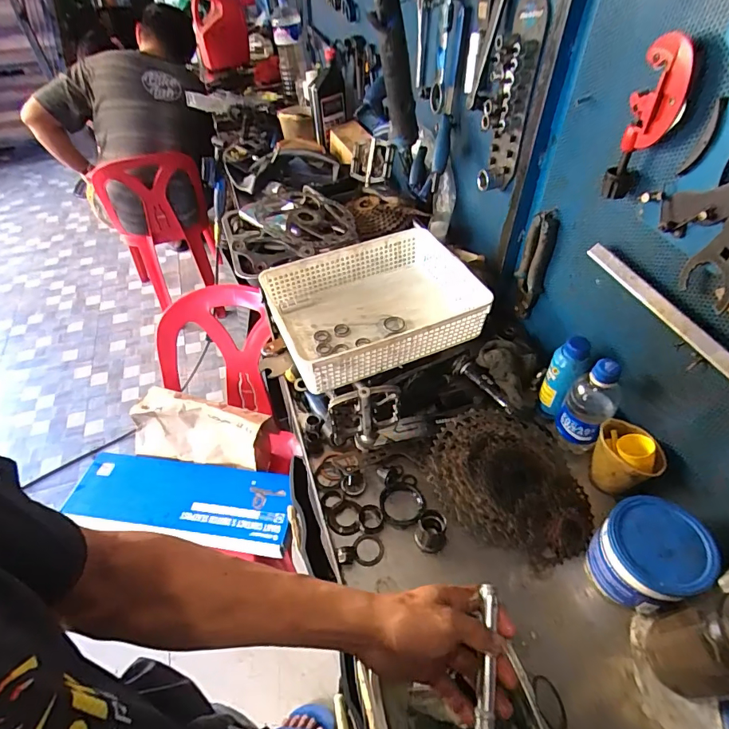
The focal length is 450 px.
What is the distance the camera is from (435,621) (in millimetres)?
375

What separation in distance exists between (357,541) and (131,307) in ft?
6.84

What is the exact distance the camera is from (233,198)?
4.283 feet

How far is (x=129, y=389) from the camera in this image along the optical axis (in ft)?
6.10

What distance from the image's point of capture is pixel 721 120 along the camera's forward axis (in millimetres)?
392

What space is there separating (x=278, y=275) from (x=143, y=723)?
62.9 centimetres

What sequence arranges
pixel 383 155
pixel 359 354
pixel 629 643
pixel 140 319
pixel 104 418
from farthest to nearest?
pixel 140 319 → pixel 104 418 → pixel 383 155 → pixel 359 354 → pixel 629 643

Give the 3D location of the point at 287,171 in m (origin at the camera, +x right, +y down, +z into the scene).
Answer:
(-0.216, -0.540, 1.257)

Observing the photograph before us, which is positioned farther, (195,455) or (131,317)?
(131,317)

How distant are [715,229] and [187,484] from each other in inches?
41.37

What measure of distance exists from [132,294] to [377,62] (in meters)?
1.77

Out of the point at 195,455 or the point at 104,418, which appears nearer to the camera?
the point at 195,455

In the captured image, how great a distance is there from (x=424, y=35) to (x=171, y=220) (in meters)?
1.35

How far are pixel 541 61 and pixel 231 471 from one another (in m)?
0.97

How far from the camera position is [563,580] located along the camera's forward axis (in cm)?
54.3

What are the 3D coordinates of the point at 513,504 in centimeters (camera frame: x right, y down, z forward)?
(19.4, 18.3, 58.4)

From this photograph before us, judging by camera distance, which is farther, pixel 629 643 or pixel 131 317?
pixel 131 317

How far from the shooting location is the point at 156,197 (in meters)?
1.74

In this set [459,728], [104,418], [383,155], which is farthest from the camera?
[104,418]

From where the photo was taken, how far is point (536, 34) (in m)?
0.57

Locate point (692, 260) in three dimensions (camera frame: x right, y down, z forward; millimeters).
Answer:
(321, -102, 438)

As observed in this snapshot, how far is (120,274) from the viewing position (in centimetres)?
237.8

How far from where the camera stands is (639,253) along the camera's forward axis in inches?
20.13
